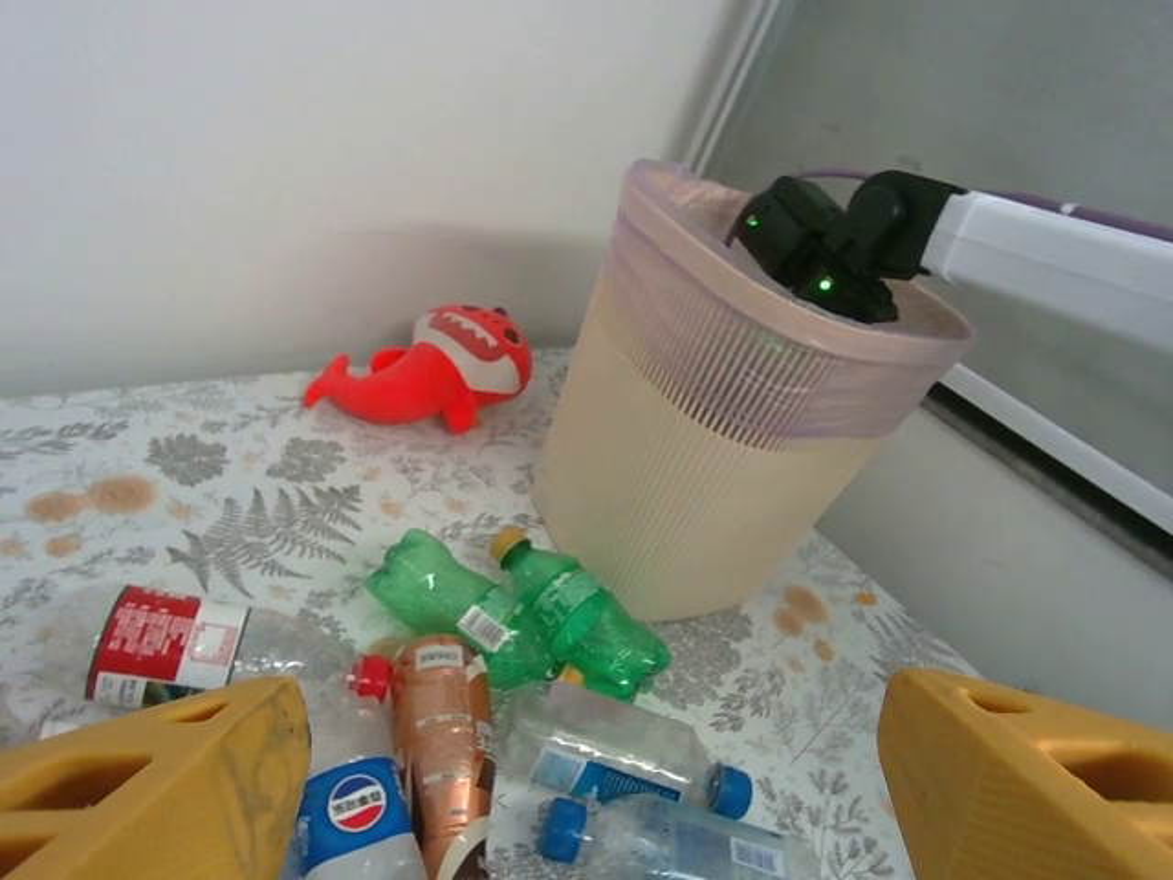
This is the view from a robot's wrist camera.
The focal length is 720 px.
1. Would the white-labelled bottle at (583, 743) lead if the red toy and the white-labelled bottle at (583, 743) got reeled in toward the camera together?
Yes
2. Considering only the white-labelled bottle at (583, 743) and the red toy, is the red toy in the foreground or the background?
The background
